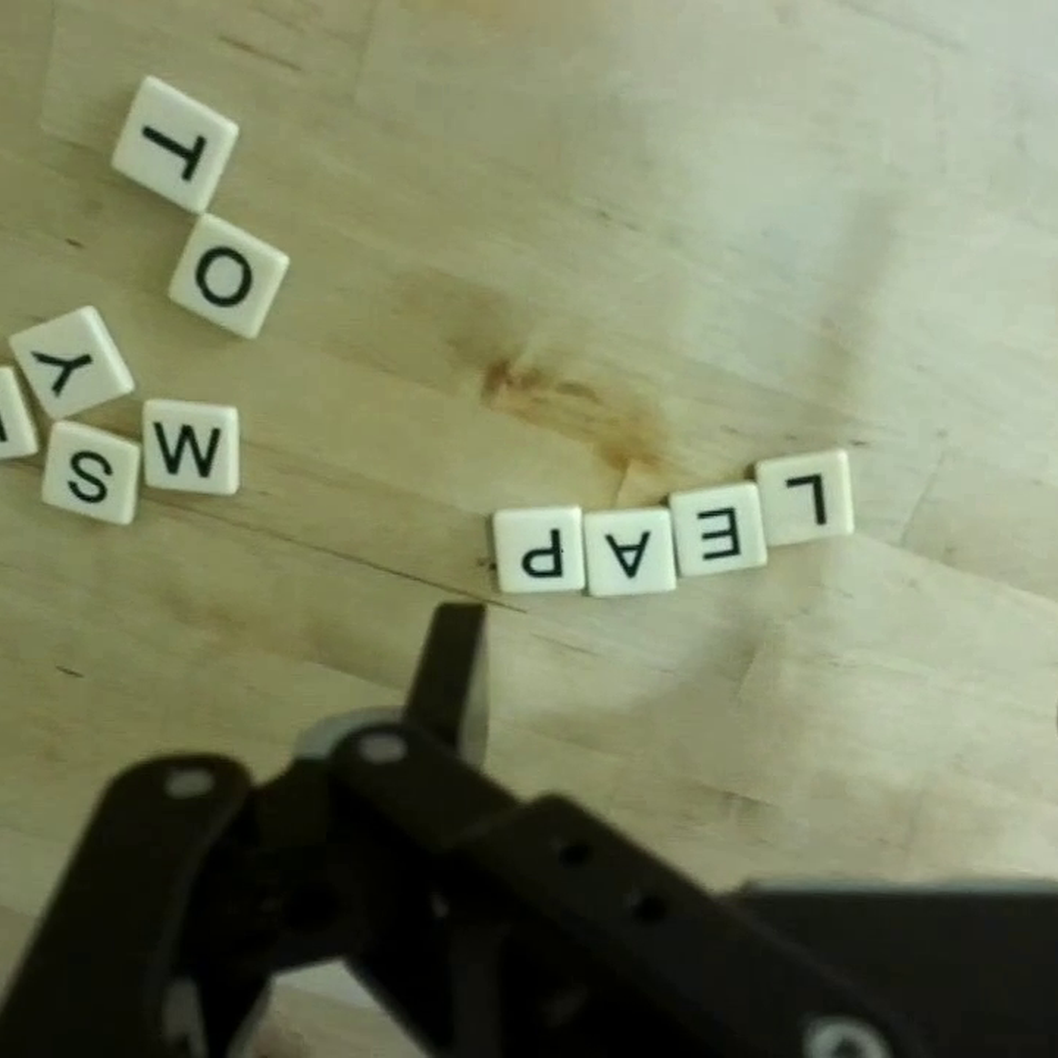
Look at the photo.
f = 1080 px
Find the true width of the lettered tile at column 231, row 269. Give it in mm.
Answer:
Something like 19 millimetres.
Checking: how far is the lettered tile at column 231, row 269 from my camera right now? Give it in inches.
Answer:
It's about 8.3 inches away.
